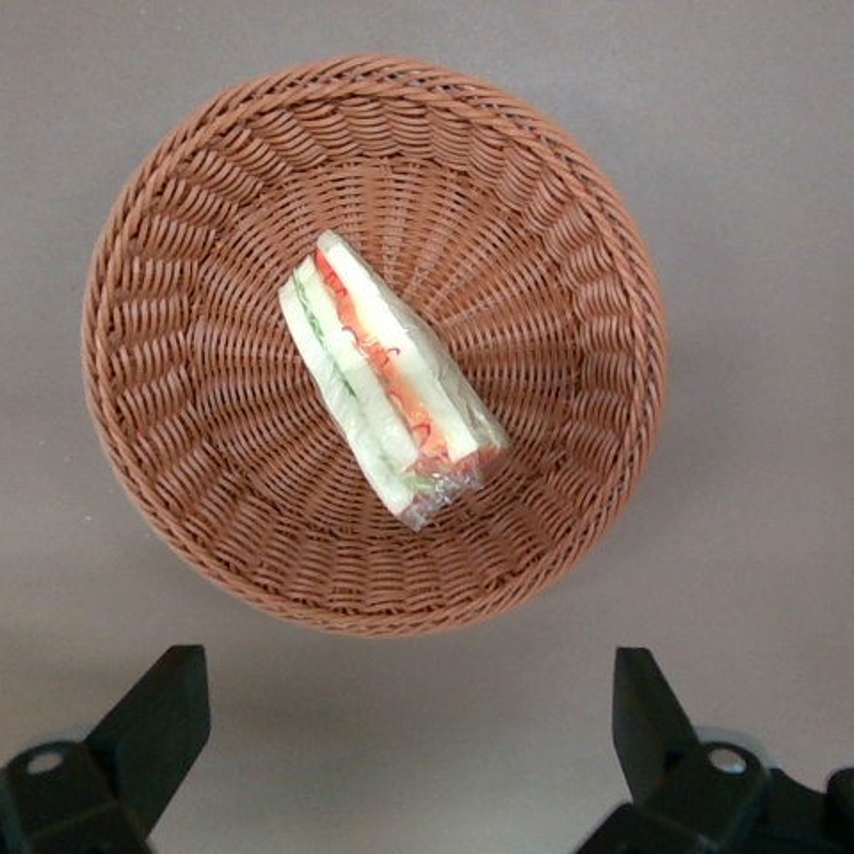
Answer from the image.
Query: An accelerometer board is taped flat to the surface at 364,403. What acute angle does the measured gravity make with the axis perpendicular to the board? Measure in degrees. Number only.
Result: 48
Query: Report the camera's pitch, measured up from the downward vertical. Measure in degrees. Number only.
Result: 15
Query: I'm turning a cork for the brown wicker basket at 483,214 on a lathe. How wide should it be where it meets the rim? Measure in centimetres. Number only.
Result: 27.3
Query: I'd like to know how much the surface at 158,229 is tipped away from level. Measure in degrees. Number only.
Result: 61
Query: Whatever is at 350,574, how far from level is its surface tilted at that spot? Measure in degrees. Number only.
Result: 57
